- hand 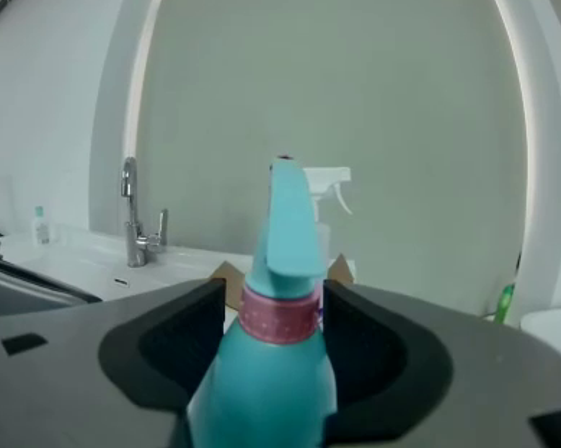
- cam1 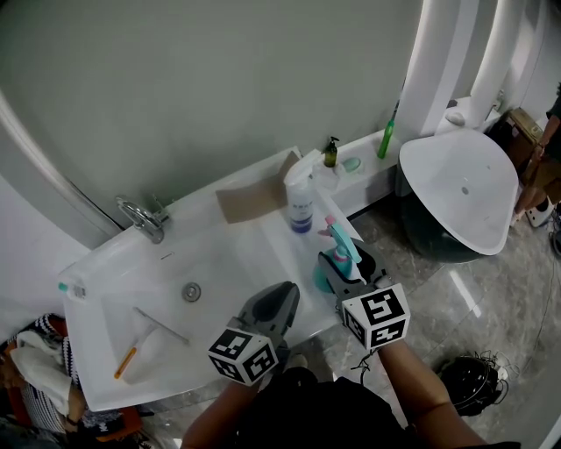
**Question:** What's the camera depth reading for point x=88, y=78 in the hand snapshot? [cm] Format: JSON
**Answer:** {"result_cm": 47.4}

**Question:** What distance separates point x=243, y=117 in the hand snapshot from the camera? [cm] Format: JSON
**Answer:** {"result_cm": 64.3}

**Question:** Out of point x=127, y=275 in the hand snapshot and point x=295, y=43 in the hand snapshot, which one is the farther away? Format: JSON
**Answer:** {"result": "point x=295, y=43 in the hand snapshot"}

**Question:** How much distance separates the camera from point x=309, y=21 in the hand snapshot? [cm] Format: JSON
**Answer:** {"result_cm": 54.5}

